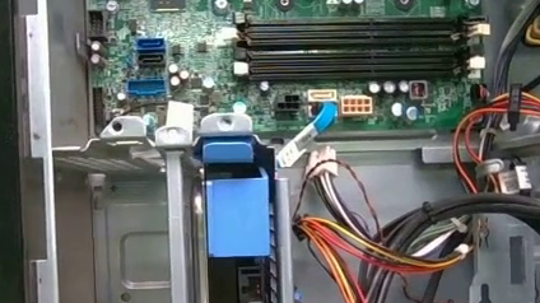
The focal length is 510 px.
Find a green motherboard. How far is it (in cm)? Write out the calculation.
Pixel: (265, 5)
Edge pixels: (88, 12), (482, 12)
Size in pixels = 482 - 88 = 394 px
True size: about 24.8 cm
Depth = focal length * true size / size in pixels = 510 * 24.8 / 394 = 32.1 cm
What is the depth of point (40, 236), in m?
0.160
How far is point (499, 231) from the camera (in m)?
0.280
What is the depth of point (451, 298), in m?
0.335
